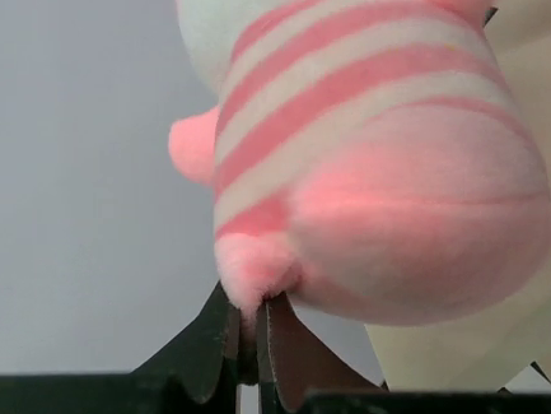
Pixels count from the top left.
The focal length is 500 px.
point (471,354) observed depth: 18.8 cm
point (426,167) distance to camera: 11.1 cm
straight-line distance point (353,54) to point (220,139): 4.4 cm
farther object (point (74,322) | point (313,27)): point (74,322)
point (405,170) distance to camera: 11.1 cm
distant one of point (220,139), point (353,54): point (220,139)
